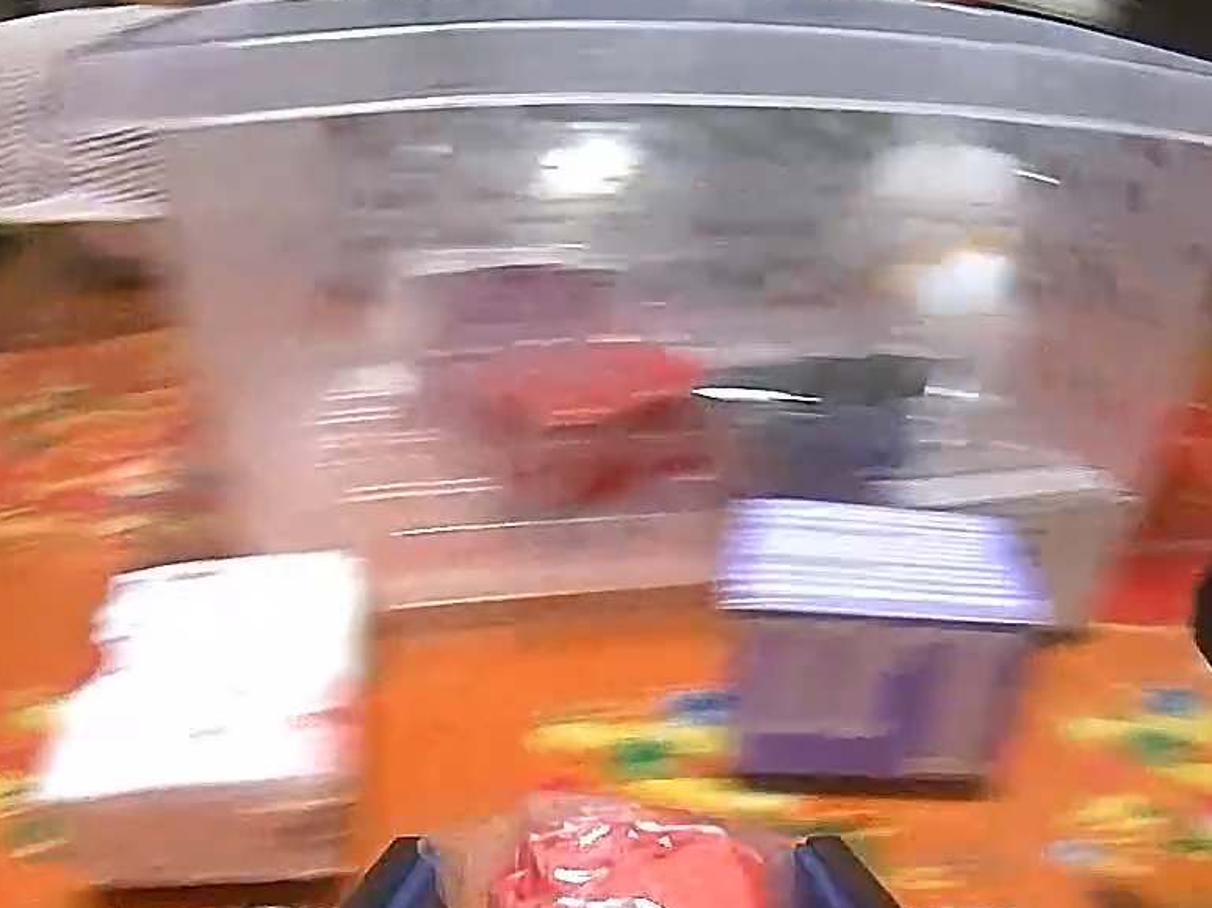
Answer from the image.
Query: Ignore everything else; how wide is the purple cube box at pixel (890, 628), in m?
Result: about 0.05 metres
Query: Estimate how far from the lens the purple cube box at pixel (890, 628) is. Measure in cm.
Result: about 20 centimetres
